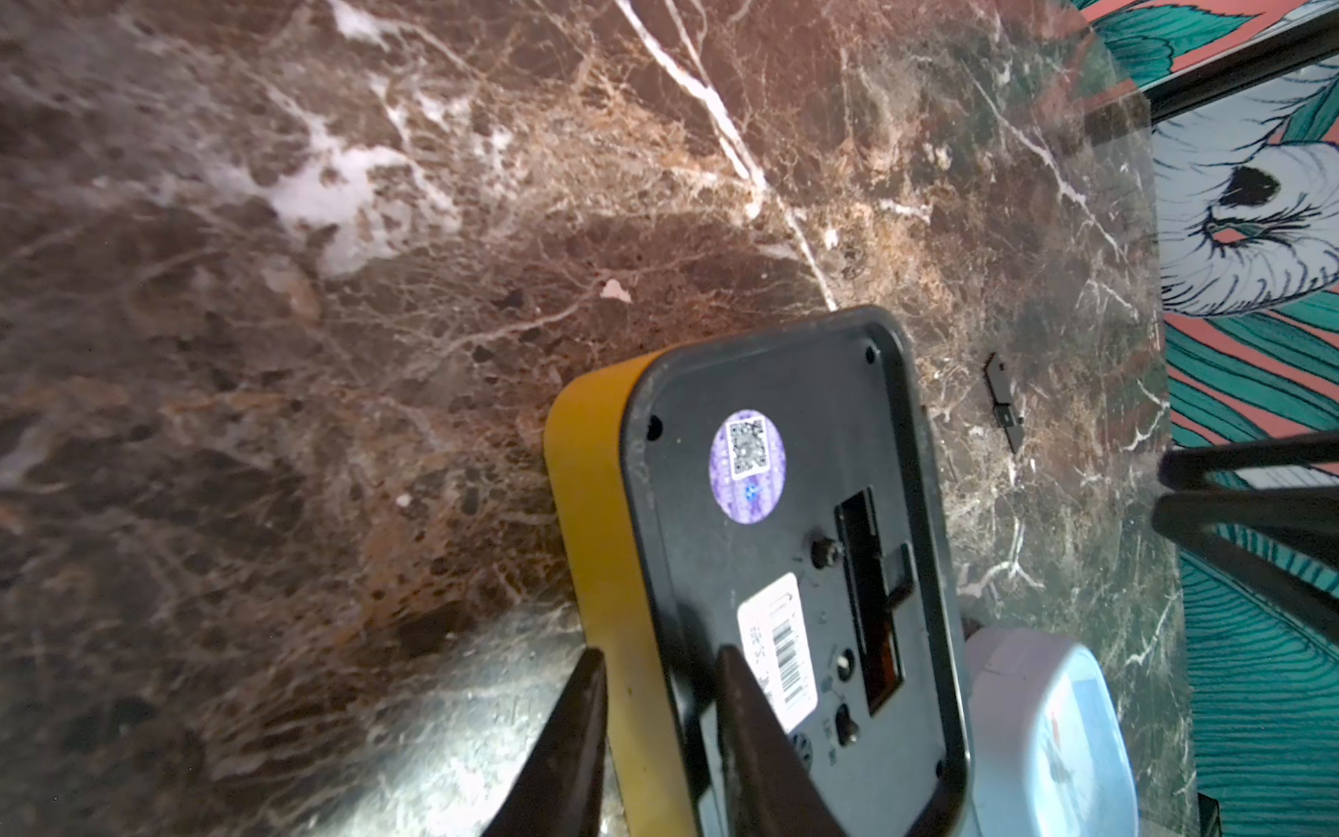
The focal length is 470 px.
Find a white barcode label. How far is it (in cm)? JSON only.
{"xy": [774, 635], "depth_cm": 10.7}
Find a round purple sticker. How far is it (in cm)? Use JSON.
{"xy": [746, 466], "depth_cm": 10.4}
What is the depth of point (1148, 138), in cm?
48.6
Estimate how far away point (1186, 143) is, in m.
0.526
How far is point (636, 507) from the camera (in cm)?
8.3
